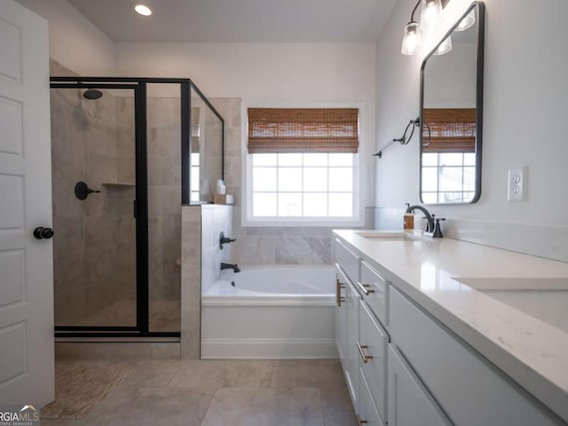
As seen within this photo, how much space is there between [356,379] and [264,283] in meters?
1.54

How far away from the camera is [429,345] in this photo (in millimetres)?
535

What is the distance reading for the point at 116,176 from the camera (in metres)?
2.35

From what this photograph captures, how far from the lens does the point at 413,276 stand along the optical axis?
654 mm

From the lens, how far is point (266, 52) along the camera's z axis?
2.77 meters

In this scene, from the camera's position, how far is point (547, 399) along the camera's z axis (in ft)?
0.88

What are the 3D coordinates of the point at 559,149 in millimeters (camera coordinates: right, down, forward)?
(851, -197, 802)

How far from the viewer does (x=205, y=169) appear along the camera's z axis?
7.65 ft

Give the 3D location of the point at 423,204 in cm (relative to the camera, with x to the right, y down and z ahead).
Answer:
(90, -6, 171)

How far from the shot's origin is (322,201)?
2.90 meters

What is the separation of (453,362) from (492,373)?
3.8 inches

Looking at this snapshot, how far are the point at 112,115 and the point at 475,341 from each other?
2808 millimetres

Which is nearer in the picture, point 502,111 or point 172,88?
point 502,111

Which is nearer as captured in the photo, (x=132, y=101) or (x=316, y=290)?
(x=132, y=101)

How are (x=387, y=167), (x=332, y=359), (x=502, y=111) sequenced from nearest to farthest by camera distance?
(x=502, y=111) → (x=332, y=359) → (x=387, y=167)

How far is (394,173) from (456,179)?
88 cm

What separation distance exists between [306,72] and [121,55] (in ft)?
6.27

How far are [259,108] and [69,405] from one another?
8.59 feet

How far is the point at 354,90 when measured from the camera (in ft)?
9.03

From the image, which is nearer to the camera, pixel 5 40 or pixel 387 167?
pixel 5 40

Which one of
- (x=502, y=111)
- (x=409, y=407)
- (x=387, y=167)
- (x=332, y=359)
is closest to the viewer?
(x=409, y=407)

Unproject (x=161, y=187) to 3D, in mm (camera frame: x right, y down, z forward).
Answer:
(-1074, -229, 2447)

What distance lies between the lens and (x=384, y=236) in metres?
1.59
